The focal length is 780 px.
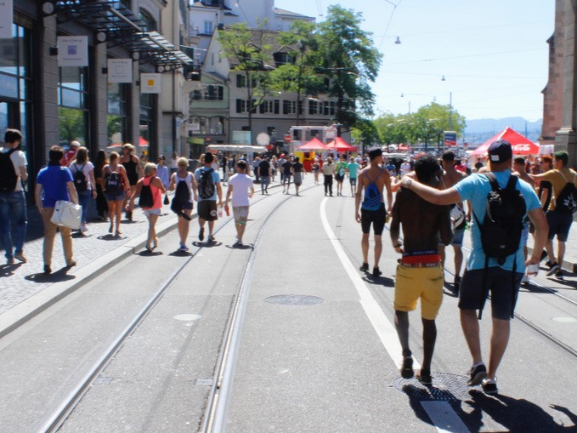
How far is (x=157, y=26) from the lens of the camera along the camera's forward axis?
35317mm

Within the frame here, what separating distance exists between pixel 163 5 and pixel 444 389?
1329 inches

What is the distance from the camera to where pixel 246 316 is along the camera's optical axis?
8347mm

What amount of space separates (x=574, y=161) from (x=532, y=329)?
44.3 ft

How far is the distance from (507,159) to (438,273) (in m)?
0.96

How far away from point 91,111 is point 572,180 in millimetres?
18626

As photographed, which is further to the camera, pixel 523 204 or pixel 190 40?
pixel 190 40

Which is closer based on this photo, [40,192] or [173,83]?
[40,192]

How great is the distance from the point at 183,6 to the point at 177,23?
30.9ft

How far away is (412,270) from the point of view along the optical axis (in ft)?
18.9

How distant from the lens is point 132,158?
57.0 ft

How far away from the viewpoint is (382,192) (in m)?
11.1

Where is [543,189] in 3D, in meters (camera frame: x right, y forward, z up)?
(3.74, 11.40, 0.40)

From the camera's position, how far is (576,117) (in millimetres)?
20217

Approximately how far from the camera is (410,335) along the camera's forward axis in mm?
7388

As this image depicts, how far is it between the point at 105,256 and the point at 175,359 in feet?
20.3

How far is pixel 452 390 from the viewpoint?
224 inches

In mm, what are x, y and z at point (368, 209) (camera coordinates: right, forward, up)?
(1119, 10951, 94)

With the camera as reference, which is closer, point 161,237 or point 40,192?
point 40,192

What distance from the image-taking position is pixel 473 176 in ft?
17.9

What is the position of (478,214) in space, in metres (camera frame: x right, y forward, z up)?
(1.35, 5.51, 0.01)

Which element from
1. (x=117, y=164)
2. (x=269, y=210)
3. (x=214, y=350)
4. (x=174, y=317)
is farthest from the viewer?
(x=269, y=210)

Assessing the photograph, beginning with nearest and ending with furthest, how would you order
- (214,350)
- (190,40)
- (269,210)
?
(214,350), (269,210), (190,40)
